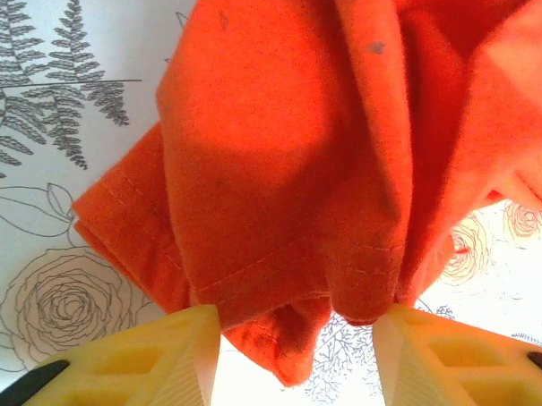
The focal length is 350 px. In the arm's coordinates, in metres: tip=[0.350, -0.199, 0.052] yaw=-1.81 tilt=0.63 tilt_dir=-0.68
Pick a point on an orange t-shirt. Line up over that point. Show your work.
Orange t-shirt: pixel (296, 155)
Where the gripper would land: (284, 309)
Gap right in the image ≈ -0.004 m
Gap up in the image ≈ 0.042 m
Image right, in the arm's axes = (cos(yaw), sin(yaw)) = (cos(-1.81), sin(-1.81)) = (-0.237, -0.972)
Image up, in the arm's axes = (-sin(yaw), cos(yaw)) = (0.972, -0.237)
Move = gap right × image right + gap up × image up = -0.004 × (-0.237, -0.972) + 0.042 × (0.972, -0.237) = (0.042, -0.006) m
Goal = tip + move = (0.350, -0.199) + (0.042, -0.006) = (0.392, -0.205) m
Length of the move = √(0.042² + (-0.006)²) = 0.042 m
Already lined up (within 0.02 m)? 0.042 ≥ 0.02, so no
